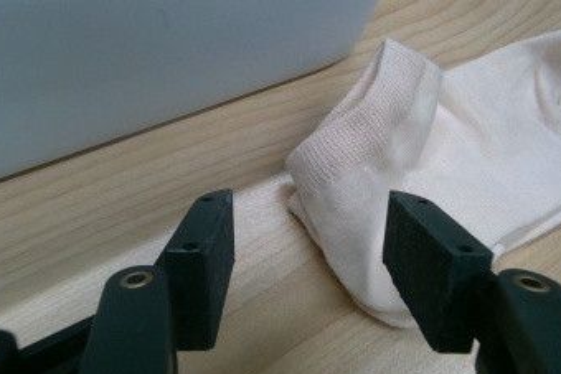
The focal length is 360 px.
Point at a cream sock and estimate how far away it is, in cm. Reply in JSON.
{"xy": [495, 140], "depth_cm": 16.2}
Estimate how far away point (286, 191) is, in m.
0.140
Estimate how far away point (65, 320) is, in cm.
10.6
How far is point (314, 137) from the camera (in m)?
0.122
